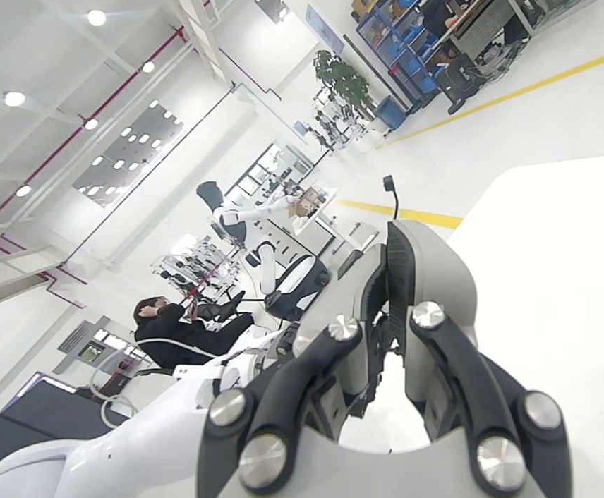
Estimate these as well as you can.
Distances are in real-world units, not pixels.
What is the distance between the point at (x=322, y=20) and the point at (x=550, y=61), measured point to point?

3.10 metres

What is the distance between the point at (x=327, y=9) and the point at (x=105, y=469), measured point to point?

5.06 metres

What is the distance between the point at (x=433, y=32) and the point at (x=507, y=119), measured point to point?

2.26 metres

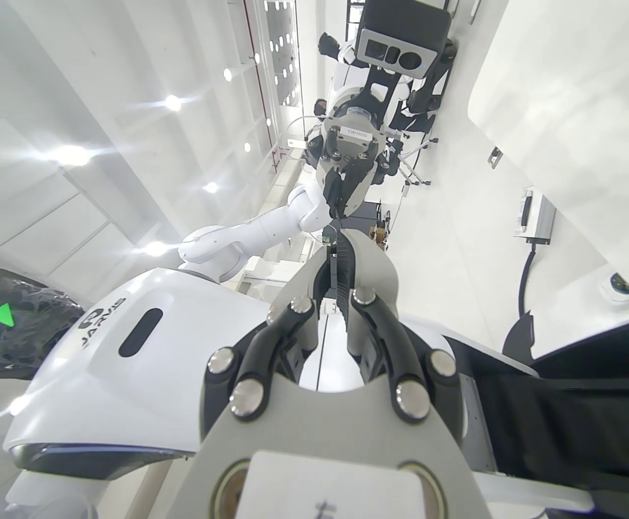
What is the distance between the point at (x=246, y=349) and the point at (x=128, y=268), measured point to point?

5.66 metres

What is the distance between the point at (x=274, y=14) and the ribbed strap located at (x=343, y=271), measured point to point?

7.73 metres

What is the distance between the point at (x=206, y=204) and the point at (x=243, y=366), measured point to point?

6.16 metres

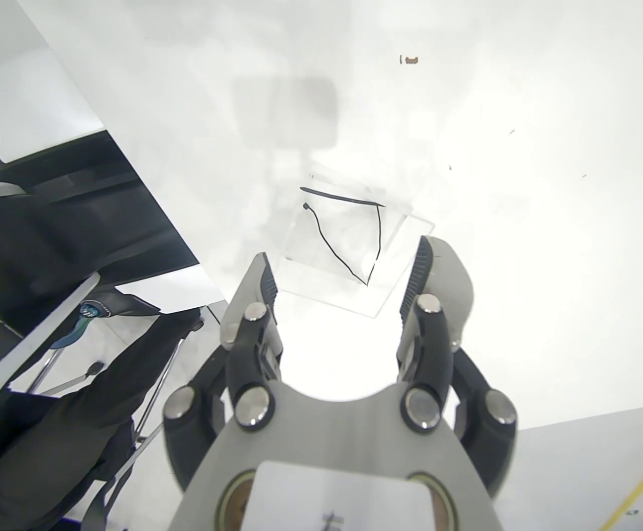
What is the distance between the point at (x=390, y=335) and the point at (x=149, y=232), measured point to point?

0.58 metres

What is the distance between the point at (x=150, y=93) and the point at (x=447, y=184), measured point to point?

0.22 metres

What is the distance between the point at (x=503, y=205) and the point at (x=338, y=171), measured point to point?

0.14 metres

